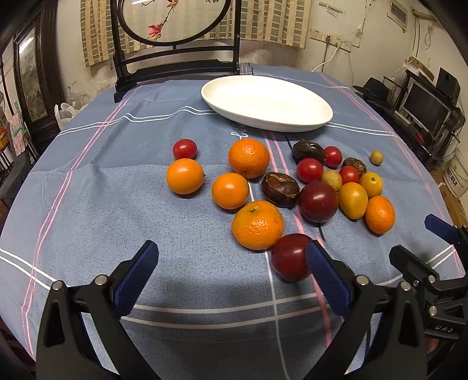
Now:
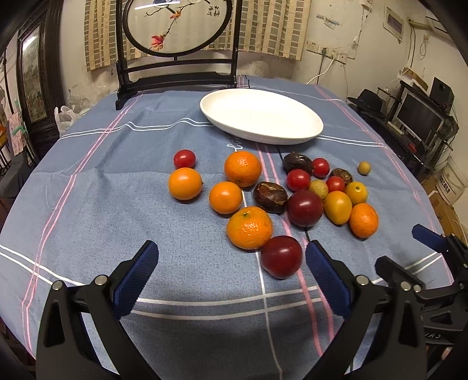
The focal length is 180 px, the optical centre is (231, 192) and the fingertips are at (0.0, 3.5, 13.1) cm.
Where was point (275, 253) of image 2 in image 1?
[287, 253]
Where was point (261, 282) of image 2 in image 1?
[271, 286]
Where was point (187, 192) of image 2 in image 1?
[188, 185]
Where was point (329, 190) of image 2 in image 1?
[343, 181]
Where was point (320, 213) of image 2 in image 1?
[335, 207]
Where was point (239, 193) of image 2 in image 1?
[245, 185]
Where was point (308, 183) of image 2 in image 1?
[321, 173]
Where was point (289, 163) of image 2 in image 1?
[299, 151]
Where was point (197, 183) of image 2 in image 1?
[198, 175]
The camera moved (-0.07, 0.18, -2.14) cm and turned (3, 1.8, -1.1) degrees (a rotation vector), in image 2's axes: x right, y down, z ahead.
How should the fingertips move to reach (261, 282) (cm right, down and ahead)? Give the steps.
Match in image 1: (271, 286)
Lens distortion: too large to triangulate
Depth ≈ 14.7 cm
Right of the camera ≈ 2.8 cm
Down from the camera ≈ 8.2 cm
Offset = (right, down, depth) - fingertips = (2.8, 8.2, 14.7) - (0.0, 3.5, 13.1) = (2.8, 4.7, 1.6) cm
Between the fingers? no
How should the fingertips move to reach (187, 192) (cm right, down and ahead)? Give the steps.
Match in image 1: (188, 185)
Lens distortion: small
Without the rotation = (188, 185) rotated by (-3, -1.8, 1.1) degrees = (182, 194)
Disparity in x = 182 - 187 = -5 px, too small to triangulate
Depth ≈ 19.1 cm
Right of the camera = (x - centre x) * depth / focal length = (187 - 231) * 19.1 / 180 = -4.7 cm
Down from the camera = (y - centre y) * depth / focal length = (192 - 192) * 19.1 / 180 = 0.0 cm
Offset = (right, down, depth) - fingertips = (-4.7, 0.0, 19.1) - (0.0, 3.5, 13.1) = (-4.7, -3.5, 6.0) cm
Between the fingers? no
